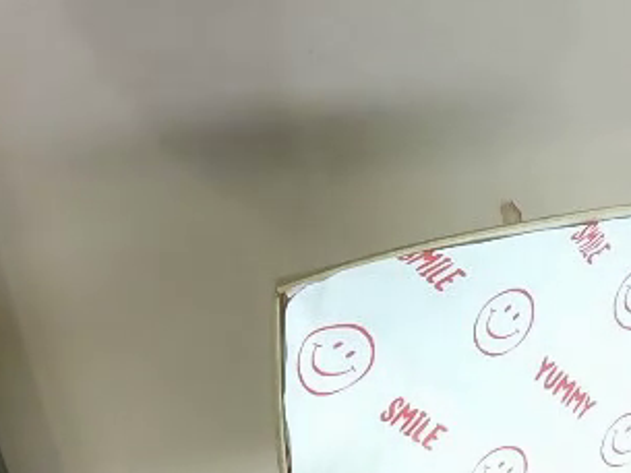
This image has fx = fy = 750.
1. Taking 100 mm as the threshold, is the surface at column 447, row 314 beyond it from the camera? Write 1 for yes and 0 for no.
1
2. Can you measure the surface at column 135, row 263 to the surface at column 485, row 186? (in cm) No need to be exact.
16 cm.
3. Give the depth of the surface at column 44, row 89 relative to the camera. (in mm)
305 mm.
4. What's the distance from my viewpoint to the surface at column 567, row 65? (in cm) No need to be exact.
34 cm.
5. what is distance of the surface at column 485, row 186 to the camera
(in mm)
346 mm.
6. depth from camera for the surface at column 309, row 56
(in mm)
322 mm.
